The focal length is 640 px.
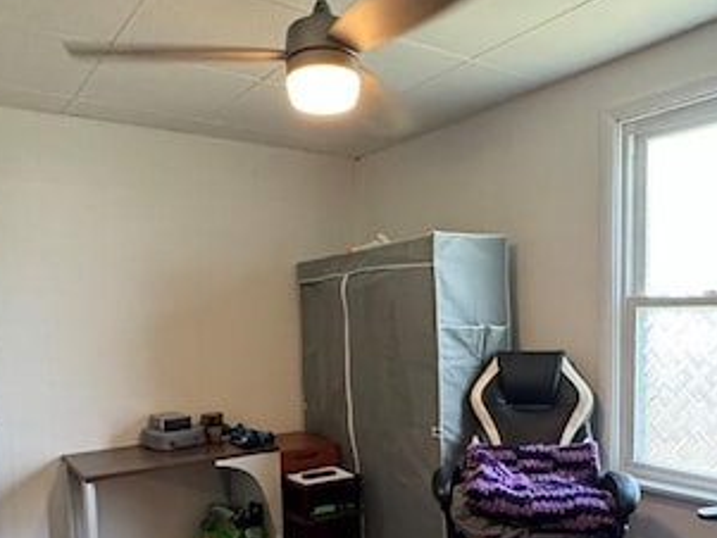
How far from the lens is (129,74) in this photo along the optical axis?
271 centimetres

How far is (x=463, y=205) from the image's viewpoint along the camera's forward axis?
333 cm

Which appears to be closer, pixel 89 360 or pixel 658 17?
pixel 658 17

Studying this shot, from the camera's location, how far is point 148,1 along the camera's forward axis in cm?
212

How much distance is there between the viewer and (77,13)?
2.19 metres

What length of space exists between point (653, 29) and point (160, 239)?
2381 mm

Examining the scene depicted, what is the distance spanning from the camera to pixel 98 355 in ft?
10.2

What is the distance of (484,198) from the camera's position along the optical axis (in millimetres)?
3218

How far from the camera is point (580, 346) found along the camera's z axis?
2.77 meters

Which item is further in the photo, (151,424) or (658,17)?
(151,424)

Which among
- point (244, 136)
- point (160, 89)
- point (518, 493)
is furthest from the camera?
point (244, 136)

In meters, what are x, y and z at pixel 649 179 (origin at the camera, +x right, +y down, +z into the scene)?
(1.16, -0.34, 2.65)

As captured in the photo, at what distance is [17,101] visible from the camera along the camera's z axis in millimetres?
2952

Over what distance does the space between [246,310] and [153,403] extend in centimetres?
73

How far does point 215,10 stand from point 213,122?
117cm

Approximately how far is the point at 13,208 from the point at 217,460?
1498mm

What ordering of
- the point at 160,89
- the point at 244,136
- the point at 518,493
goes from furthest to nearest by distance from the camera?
1. the point at 244,136
2. the point at 160,89
3. the point at 518,493

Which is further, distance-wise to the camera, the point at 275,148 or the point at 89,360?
the point at 275,148

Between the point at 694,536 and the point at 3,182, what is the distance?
3.28 metres

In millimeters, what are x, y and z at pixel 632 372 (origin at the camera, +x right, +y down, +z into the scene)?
(1123, 440, 2606)

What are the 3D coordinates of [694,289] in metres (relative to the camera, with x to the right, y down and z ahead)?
(1.27, 0.09, 2.45)

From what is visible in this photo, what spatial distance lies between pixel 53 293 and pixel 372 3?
85.6 inches

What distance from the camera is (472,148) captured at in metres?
3.30
